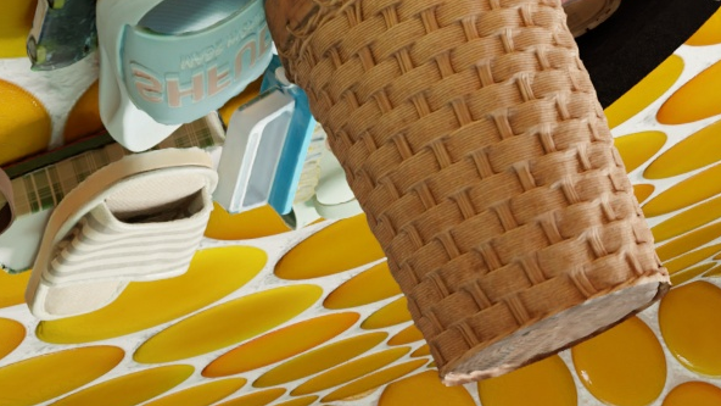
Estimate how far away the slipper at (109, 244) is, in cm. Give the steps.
Edges: (32, 265), (215, 187)
Physical span across the view ~ 14.9 cm
Span in the image = sqrt((215 - 32)**2 + (265 - 187)**2) = 199 px
Focal length ~ 1120 px
Distance = focal length * physical span / span in the image = 1120 * 14.9 / 199 = 83.9 cm
